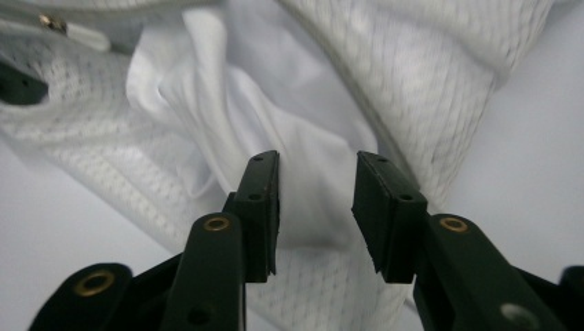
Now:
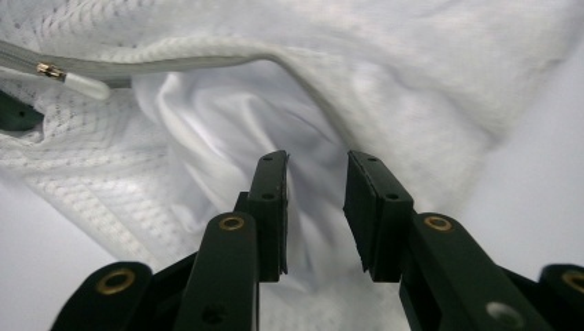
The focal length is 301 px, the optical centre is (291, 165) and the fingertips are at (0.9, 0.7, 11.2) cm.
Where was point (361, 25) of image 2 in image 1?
out of view
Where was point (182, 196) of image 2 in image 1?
[187, 160]
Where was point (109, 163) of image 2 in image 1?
[118, 131]
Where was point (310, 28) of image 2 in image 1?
out of view
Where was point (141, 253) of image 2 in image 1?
[149, 211]
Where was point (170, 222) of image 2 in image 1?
[176, 184]
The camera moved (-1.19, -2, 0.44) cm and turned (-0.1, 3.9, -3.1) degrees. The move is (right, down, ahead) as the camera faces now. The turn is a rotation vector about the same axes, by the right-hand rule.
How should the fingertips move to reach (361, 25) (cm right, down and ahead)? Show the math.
Same point in image 1: out of view, so can't triangulate
Depth by eye ≈ 17.4 cm
Right of the camera = (x - centre x) * depth / focal length = (361 - 291) * 17.4 / 301 = 4.0 cm
Down from the camera = (y - centre y) * depth / focal length = (25 - 165) * 17.4 / 301 = -8.1 cm
Offset = (right, down, depth) - fingertips = (4.0, -8.1, 17.4) - (0.9, 0.7, 11.2) = (3.1, -8.8, 6.2) cm
Between the fingers? no
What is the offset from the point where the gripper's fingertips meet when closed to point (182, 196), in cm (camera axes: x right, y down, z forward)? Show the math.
Same point in image 1: (187, 160)
Lens distortion: small
Without the rotation = (187, 160) rotated by (0.1, -3.9, 3.1) degrees = (164, 153)
Parallax in y = 153 - 196 = -43 px
Pixels from centre = 153 - 165 = -12 px
Depth = (focal length * move down - pixels from centre * move ahead) / parallax = (301 * (-2) - (-12) * 0.44) / (-43) = (-602 - (-5.28)) / (-43) = -596.72 / (-43) = 13.9 cm
Right of the camera = (x - centre x) * depth / focal length = (182 - 291) * 13.9 / 301 = -5.0 cm
Down from the camera = (y - centre y) * depth / focal length = (196 - 165) * 13.9 / 301 = 1.4 cm
Offset = (right, down, depth) - fingertips = (-5.0, 1.4, 13.9) - (0.9, 0.7, 11.2) = (-5.9, 0.7, 2.7) cm
Between the fingers? no
